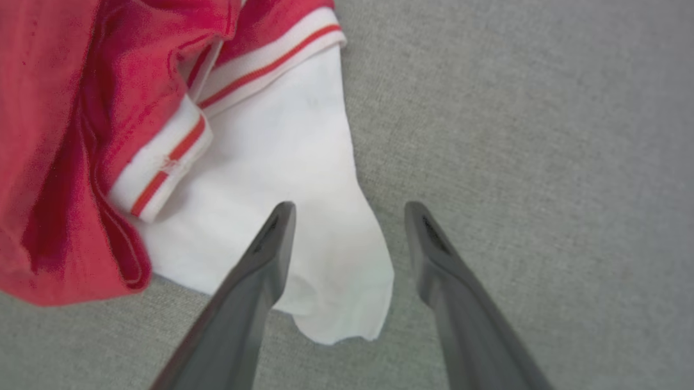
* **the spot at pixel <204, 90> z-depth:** 125 mm
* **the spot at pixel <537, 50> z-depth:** 149 mm
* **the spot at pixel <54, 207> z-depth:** 92 mm
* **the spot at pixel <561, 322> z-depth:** 138 mm
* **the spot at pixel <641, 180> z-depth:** 147 mm
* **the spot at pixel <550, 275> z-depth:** 139 mm
